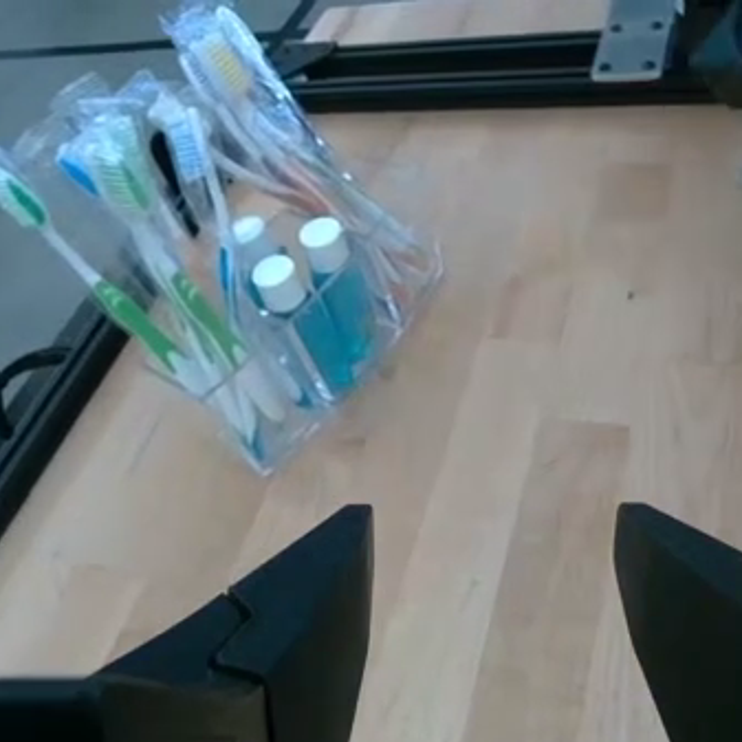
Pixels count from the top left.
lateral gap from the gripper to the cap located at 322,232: 6.3cm left
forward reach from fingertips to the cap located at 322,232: 27.9cm
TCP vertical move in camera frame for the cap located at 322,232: up
